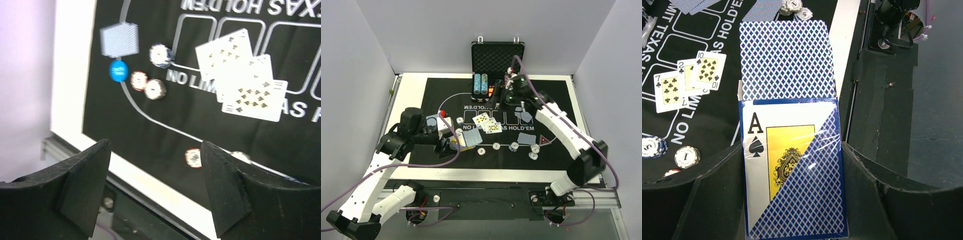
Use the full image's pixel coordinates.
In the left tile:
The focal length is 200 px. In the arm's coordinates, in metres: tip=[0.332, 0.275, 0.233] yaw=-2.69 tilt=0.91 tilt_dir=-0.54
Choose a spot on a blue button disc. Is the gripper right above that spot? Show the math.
Blue button disc: pixel (118, 70)
Spot straight below the gripper: (235, 115)
Offset right in the picture ≈ -0.270 m
Offset up in the picture ≈ 0.088 m
Picture right, in the arm's axes = (cos(yaw), sin(yaw)) = (cos(-2.69), sin(-2.69)) = (-0.900, -0.436)
Picture up, in the arm's axes = (-sin(yaw), cos(yaw)) = (0.436, -0.900)
Move = offset right * picture right + offset up * picture up = -0.270 * (-0.900, -0.436) + 0.088 * (0.436, -0.900) = (0.281, 0.039) m
Target = tip + move = (0.332, 0.275) + (0.281, 0.039) = (0.613, 0.314) m
Distance to move = sqrt(0.281^2 + 0.039^2) = 0.284 m
Lined up (within 0.02 m)? 0.284 >= 0.02, so no
